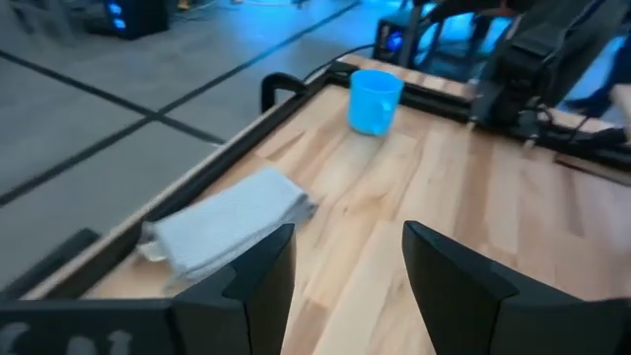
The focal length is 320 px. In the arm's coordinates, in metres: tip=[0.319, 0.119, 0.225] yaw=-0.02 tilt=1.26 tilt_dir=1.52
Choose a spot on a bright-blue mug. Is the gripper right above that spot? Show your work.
Bright-blue mug: pixel (367, 112)
Spot straight below the gripper: below the image
Gap right in the image: about 0.085 m
Gap up in the image: about 0.416 m
Image right, in the arm's axes = (cos(yaw), sin(yaw)) = (cos(-0.02), sin(-0.02)) = (1.000, -0.020)
Image up, in the arm's axes = (-sin(yaw), cos(yaw)) = (0.020, 1.000)
Move = gap right * image right + gap up * image up = 0.085 * (1.000, -0.020) + 0.416 * (0.020, 1.000) = (0.093, 0.414) m
Goal = tip + move = (0.319, 0.119) + (0.093, 0.414) = (0.412, 0.533) m
Length of the move = sqrt(0.093^2 + 0.414^2) = 0.424 m
Lined up (within 0.02 m)? 0.424 >= 0.02, so no
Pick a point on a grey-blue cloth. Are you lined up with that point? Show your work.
Grey-blue cloth: pixel (200, 238)
Spot straight below the gripper: below the image
Gap right in the image: about -0.122 m
Gap up in the image: about 0.164 m
Image right, in the arm's axes = (cos(yaw), sin(yaw)) = (cos(-0.02), sin(-0.02)) = (1.000, -0.020)
Image up, in the arm's axes = (-sin(yaw), cos(yaw)) = (0.020, 1.000)
Move = gap right * image right + gap up * image up = -0.122 * (1.000, -0.020) + 0.164 * (0.020, 1.000) = (-0.119, 0.166) m
Goal = tip + move = (0.319, 0.119) + (-0.119, 0.166) = (0.200, 0.285) m
Length of the move = sqrt((-0.119)^2 + 0.166^2) = 0.204 m
Lined up (within 0.02 m)? 0.204 >= 0.02, so no
